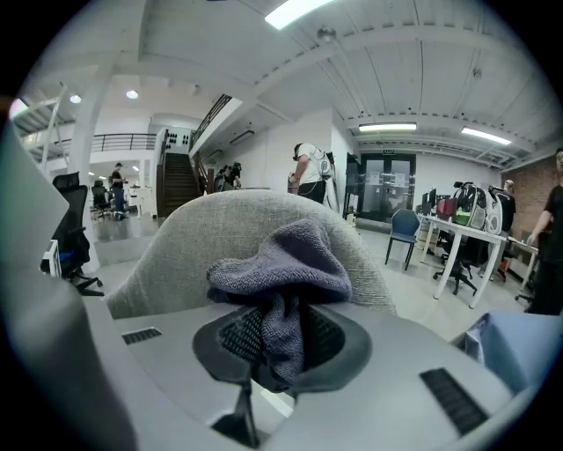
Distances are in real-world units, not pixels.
Query: distance from pixel x=363, y=116 to pixel x=274, y=178?
Result: 279 cm
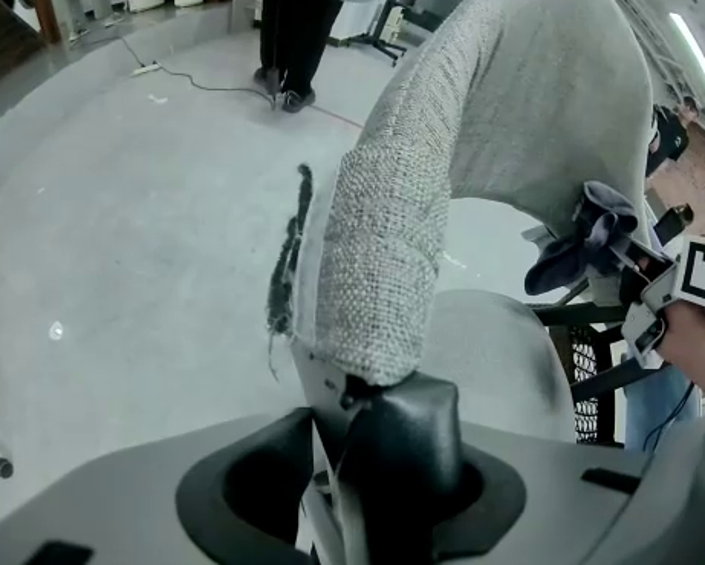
Query: distance from pixel x=168, y=163 to pixel x=236, y=331?
Result: 81 cm
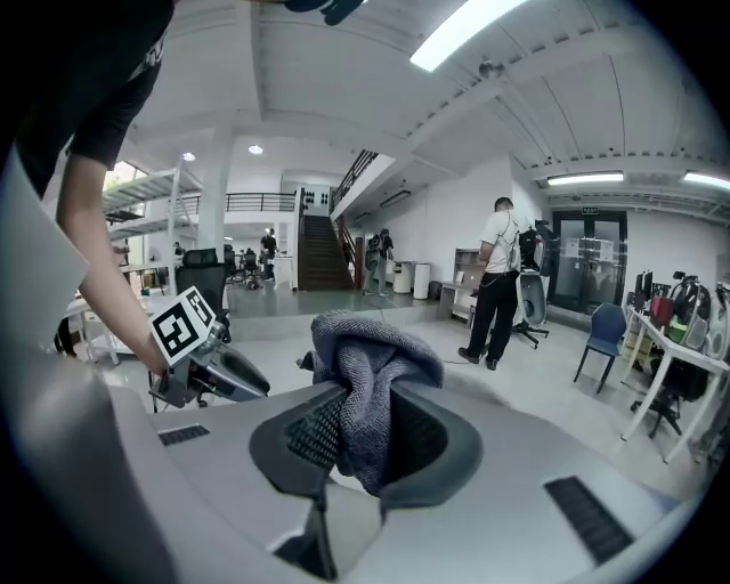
Query: distance from pixel x=463, y=308 to pixel x=258, y=189?
Result: 907 cm
